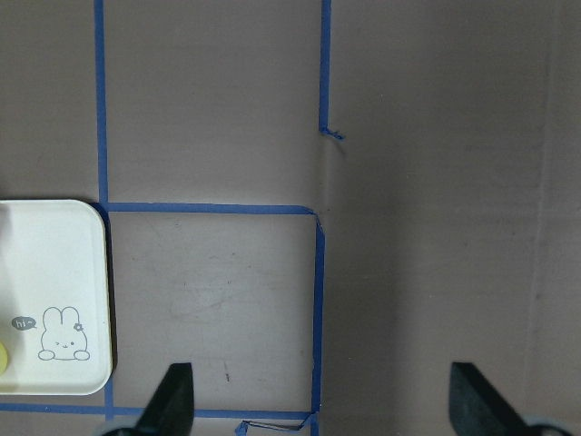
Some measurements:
**Question:** distance the surface at column 329, row 211 and the surface at column 374, row 262
A. 3 inches
B. 2 inches
C. 1 inch
**Answer:** A

**Question:** I'd like to know the distance between the surface at column 489, row 311 and the surface at column 152, row 213.
A. 43 inches
B. 15 inches
C. 31 inches
D. 22 inches
**Answer:** B

**Question:** Checking: how far is the surface at column 473, row 44 from my camera right now?
A. 12 inches
B. 17 inches
**Answer:** B

